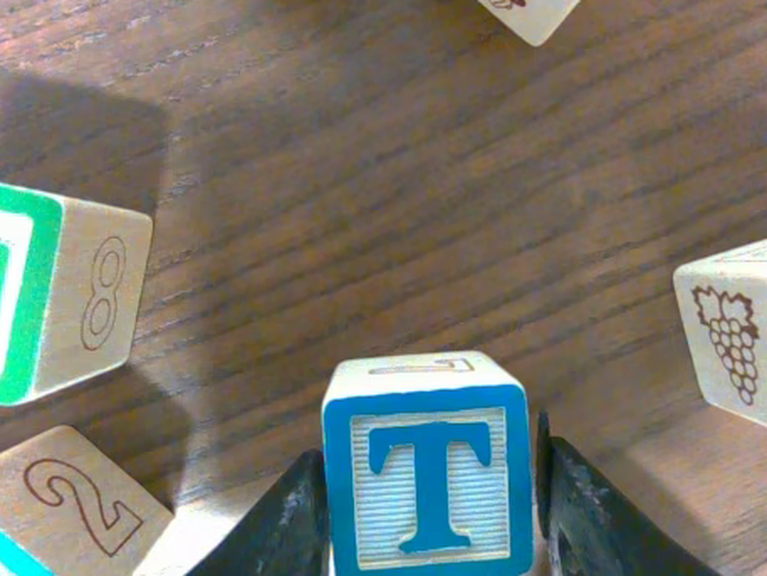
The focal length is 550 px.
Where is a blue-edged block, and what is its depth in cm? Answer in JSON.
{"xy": [430, 513], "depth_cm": 7.9}
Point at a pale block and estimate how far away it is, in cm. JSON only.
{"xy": [19, 262], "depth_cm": 7.3}
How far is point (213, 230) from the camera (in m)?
0.104
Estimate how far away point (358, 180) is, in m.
0.106
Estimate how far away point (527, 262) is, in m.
0.109
